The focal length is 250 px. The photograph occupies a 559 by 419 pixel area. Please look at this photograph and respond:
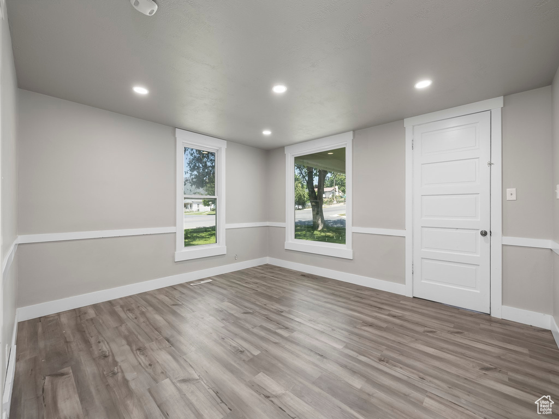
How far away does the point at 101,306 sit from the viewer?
10.6 feet

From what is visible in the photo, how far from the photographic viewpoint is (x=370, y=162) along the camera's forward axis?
4.09m

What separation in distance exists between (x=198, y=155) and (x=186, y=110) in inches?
50.7

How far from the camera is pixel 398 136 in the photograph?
3.78 meters

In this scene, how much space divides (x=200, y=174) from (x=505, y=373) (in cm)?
461

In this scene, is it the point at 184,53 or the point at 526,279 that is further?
the point at 526,279

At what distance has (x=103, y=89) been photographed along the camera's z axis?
2.79 meters

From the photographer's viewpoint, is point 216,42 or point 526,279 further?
point 526,279

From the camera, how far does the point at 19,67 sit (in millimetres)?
2379

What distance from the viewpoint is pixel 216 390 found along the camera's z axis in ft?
5.81

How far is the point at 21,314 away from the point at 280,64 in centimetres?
382

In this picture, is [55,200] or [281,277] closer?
[55,200]

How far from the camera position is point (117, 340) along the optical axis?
94.7 inches

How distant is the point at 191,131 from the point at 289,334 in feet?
11.7

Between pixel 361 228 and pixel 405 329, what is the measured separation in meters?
1.81

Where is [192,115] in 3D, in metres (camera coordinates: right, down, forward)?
(-1.25, -1.34, 3.62)

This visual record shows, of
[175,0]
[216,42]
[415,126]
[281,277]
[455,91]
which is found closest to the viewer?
[175,0]

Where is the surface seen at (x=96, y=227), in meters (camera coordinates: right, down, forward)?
(-2.42, 0.24, 3.34)

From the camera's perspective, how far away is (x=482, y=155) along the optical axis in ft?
10.1

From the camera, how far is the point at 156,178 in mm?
3938

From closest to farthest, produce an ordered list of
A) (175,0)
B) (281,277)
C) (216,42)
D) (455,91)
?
(175,0), (216,42), (455,91), (281,277)

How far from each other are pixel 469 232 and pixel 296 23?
122 inches

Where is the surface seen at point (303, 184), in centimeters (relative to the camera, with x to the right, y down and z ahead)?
(50, -52, 527)
